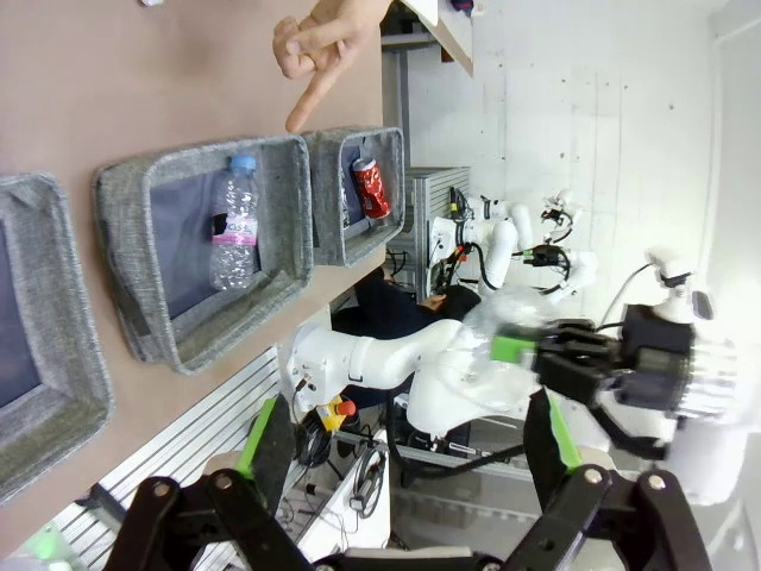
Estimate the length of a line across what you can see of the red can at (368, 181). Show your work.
True size ≈ 13.2 cm
Endpoints: (361, 159), (380, 218)
Size in pixels = √((380 − 361)² + (218 − 159)²) = 62 px
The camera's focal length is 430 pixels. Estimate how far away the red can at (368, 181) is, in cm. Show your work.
Depth = focal length × true size / size in pixels = 430 × 13.2 / 62 = 91.5 cm
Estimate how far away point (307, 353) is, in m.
0.959
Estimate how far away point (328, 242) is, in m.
0.695
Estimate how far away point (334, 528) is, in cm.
101.8
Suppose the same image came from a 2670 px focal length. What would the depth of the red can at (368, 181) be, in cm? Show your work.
Depth = focal length × true size / size in pixels = 2670 × 13.2 / 62 = 568.5 cm
